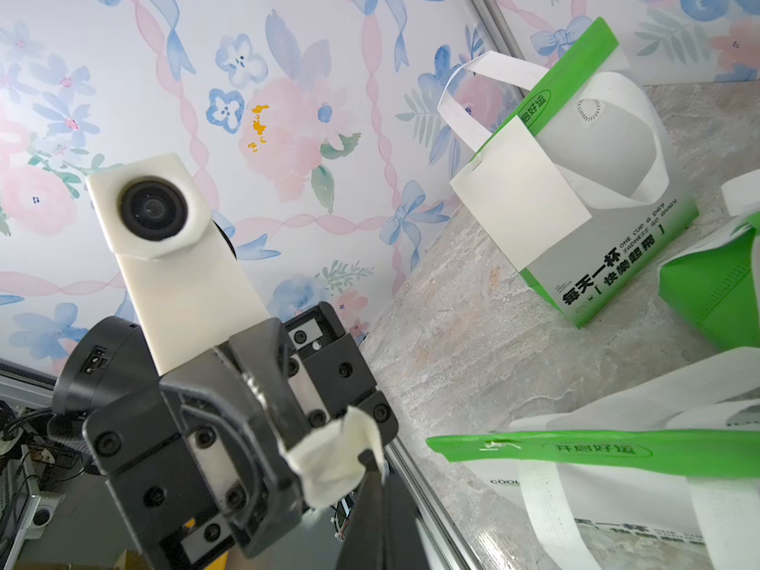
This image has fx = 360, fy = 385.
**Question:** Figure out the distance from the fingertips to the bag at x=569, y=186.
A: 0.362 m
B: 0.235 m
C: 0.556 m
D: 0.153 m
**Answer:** A

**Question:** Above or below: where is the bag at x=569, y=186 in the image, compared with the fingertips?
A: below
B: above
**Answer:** B

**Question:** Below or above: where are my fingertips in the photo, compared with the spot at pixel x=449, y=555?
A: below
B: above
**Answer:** B

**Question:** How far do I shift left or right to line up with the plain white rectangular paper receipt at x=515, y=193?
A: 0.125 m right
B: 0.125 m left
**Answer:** A

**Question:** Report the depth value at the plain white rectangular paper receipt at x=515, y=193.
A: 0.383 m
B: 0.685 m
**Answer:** A

